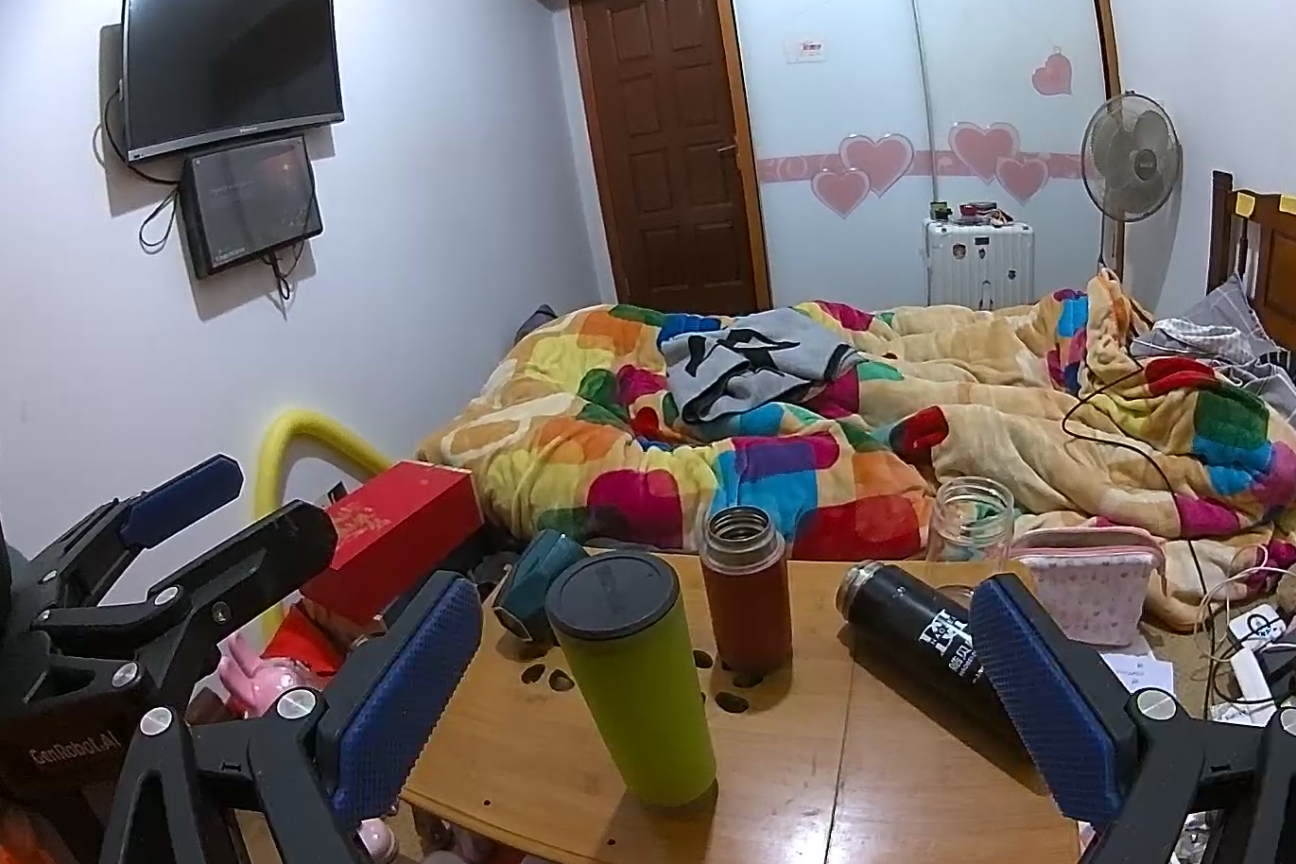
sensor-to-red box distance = 26 inches
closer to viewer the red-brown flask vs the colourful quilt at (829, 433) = the red-brown flask
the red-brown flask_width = 2 inches
